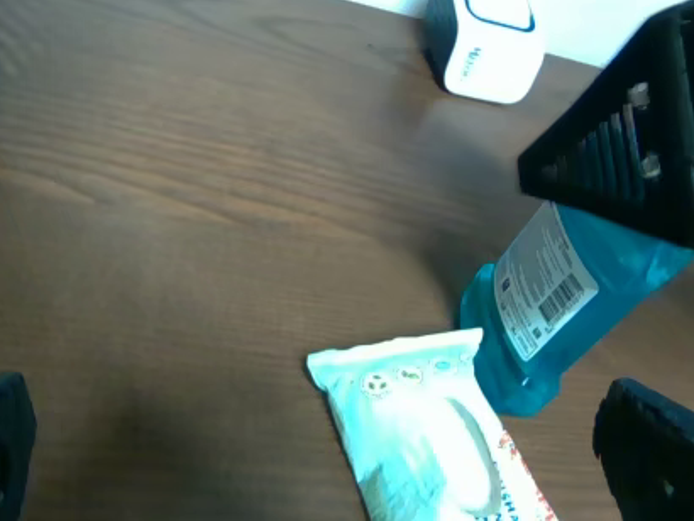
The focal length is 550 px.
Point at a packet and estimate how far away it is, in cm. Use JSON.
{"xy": [439, 469], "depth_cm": 20.4}
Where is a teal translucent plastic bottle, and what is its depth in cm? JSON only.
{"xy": [579, 269], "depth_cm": 22.2}
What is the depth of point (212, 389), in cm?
23.5
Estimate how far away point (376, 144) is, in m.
0.401
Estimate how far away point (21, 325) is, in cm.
22.9
